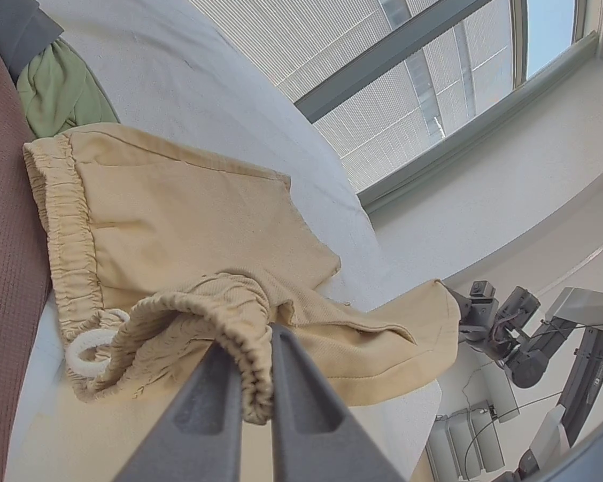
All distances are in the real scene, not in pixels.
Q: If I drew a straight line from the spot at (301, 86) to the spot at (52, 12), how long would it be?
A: Roughly 1.41 meters.
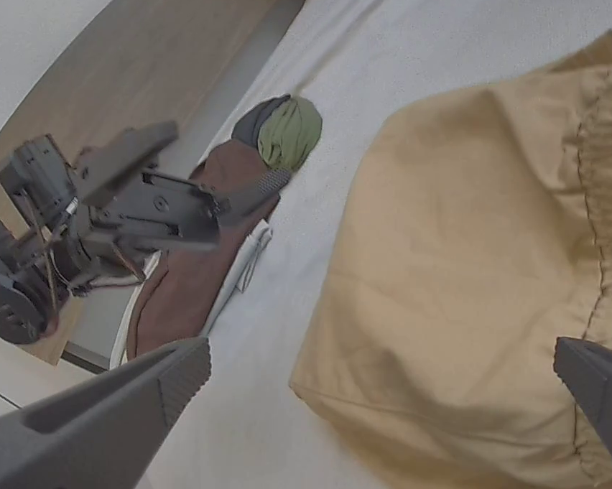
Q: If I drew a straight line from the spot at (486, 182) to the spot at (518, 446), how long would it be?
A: Roughly 0.13 meters.
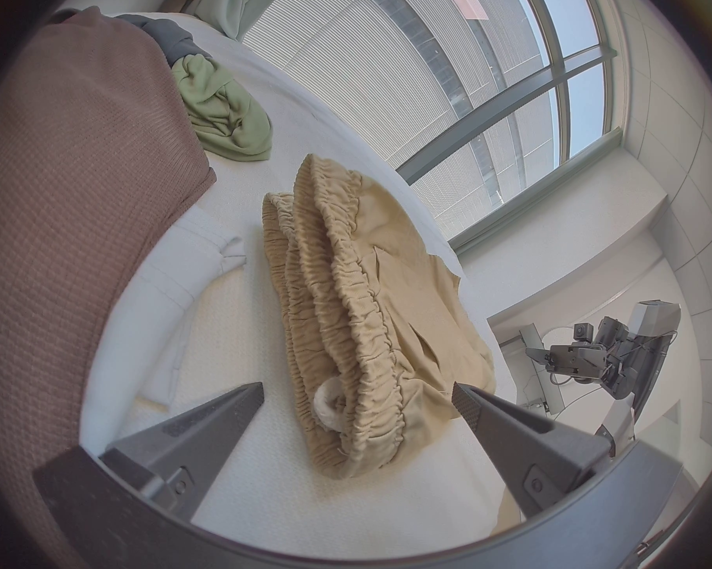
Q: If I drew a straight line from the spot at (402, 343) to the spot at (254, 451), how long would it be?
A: Roughly 0.08 meters.
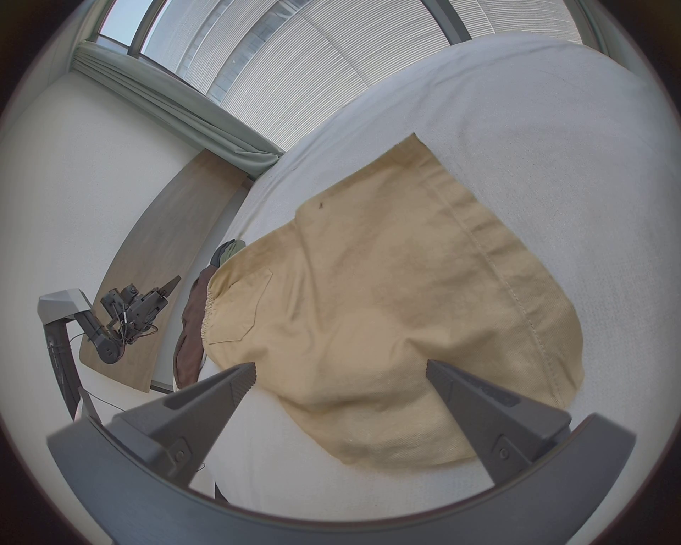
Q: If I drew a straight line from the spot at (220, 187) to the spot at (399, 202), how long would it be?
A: Roughly 1.34 meters.
